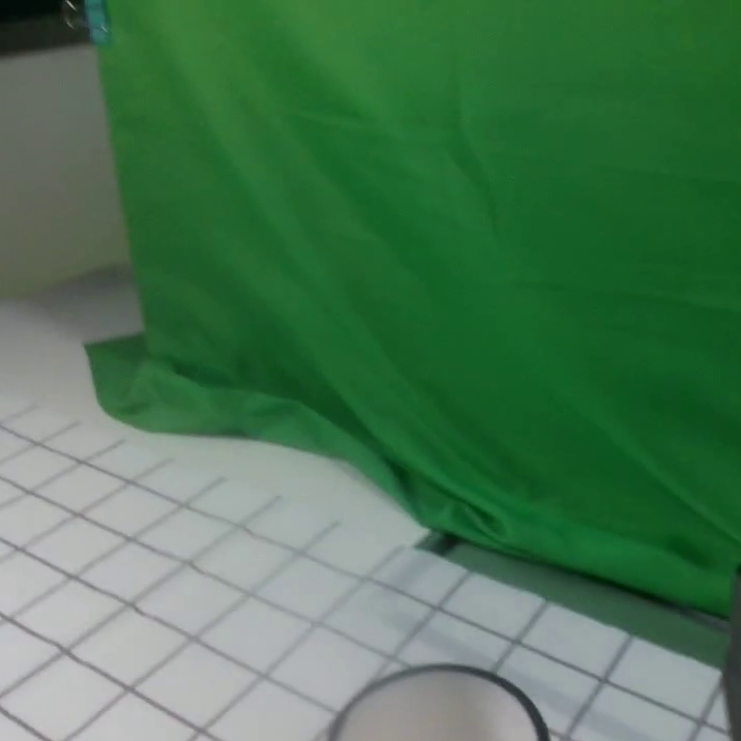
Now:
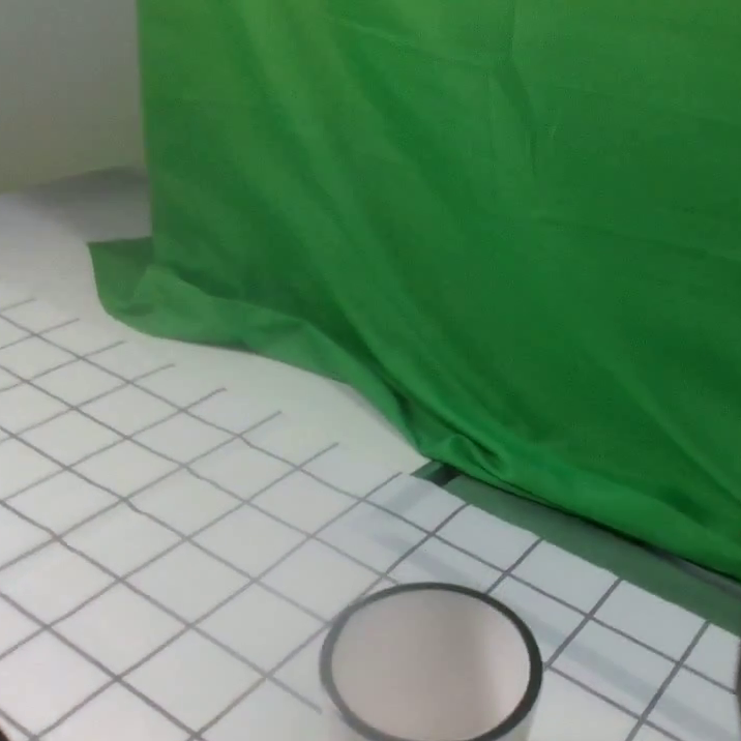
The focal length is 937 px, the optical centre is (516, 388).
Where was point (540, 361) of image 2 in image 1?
[529, 421]
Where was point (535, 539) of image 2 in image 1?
[542, 603]
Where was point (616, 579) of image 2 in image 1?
[627, 637]
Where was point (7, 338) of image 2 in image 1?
[10, 450]
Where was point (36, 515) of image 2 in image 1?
[44, 630]
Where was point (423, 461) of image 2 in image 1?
[424, 532]
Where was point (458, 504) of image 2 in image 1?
[462, 573]
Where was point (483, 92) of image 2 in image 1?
[443, 165]
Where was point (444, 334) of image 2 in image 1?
[433, 403]
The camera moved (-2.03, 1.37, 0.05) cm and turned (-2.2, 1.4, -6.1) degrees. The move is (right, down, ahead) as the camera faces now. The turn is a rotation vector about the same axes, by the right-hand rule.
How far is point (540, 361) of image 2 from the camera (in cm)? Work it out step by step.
Match in image 1: (529, 421)
Lens distortion: small
Without the rotation = (529, 421) rotated by (2.2, -1.4, 6.1) degrees = (504, 385)
Shift in x = 504 - 540 = -36 px
Pixels from centre = 504 - 516 = -12 px
Depth = (focal length · move right - pixels from centre · move ahead) / shift = (937 · (-2.03) - (-12) · 0.05) / (-36) = (-1902.11 - (-0.6)) / (-36) = -1901.51 / (-36) = 52.8 cm
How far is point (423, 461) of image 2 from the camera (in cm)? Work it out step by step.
Match in image 1: (424, 532)
Lens distortion: small
Without the rotation = (424, 532) rotated by (2.2, -1.4, 6.1) degrees = (389, 484)
Shift in x = 389 - 423 = -34 px
Pixels from centre = 389 - 516 = -127 px
Depth = (focal length · move right - pixels from centre · move ahead) / shift = (937 · (-2.03) - (-127) · 0.05) / (-34) = (-1902.11 - (-6.35)) / (-34) = -1895.76 / (-34) = 55.8 cm
